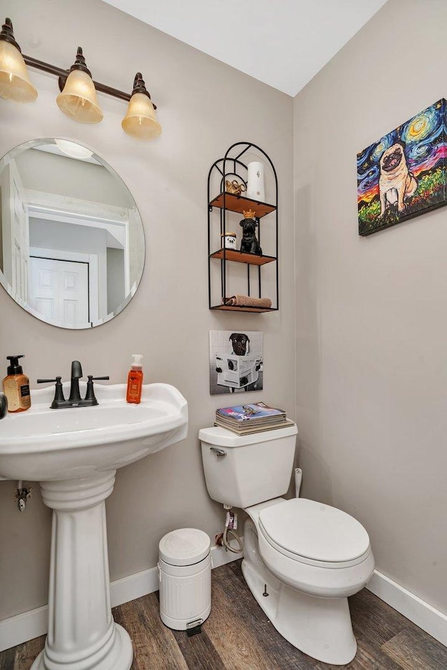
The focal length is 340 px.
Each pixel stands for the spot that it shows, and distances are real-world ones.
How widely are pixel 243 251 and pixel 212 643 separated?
157cm

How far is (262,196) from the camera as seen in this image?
1.68 meters

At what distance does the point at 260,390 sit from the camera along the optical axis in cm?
183

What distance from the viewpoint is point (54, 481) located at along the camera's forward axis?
1018 mm

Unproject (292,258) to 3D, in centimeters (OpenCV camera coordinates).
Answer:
(40, -44, 197)

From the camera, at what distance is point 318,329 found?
180 centimetres

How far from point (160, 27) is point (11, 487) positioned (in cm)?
202

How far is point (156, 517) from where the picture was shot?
1.51m

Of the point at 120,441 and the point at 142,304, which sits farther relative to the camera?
the point at 142,304

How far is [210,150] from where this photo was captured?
1681mm

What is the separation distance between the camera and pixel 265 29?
5.13 ft

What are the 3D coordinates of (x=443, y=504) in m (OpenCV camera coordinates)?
(0.80, 0.62, 1.24)

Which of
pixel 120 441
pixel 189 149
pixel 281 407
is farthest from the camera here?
pixel 281 407

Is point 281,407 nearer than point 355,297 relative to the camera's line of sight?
No

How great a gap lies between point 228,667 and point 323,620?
0.35 meters

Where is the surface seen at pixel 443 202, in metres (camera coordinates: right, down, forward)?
(0.79, -0.47, 1.22)

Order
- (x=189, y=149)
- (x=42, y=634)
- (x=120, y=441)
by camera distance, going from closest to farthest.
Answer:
(x=120, y=441), (x=42, y=634), (x=189, y=149)

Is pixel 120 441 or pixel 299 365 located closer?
pixel 120 441

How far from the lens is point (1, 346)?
1.22 metres

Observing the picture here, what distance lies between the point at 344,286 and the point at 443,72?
85 centimetres

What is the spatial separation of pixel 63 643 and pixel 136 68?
2191mm

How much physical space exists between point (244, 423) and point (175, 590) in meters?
0.68

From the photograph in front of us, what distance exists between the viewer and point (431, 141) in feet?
4.09
